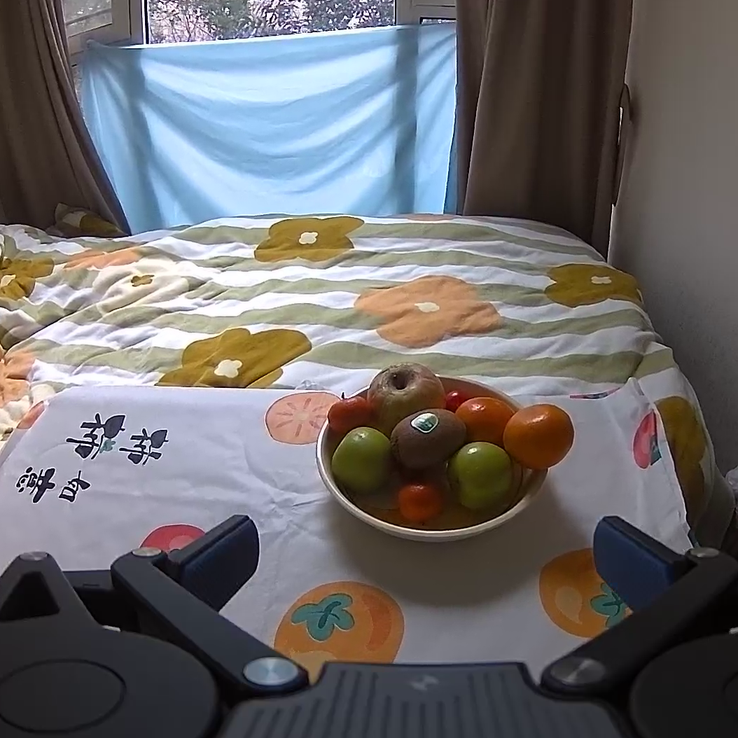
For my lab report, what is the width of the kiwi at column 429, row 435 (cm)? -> about 6.2 cm
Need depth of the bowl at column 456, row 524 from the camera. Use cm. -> about 41.2 cm
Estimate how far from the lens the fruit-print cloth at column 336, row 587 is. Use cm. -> about 37.6 cm
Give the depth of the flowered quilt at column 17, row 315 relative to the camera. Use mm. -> about 980 mm
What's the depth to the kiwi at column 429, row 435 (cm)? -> about 41.3 cm
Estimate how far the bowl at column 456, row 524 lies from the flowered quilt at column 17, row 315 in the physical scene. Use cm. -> about 120.0 cm
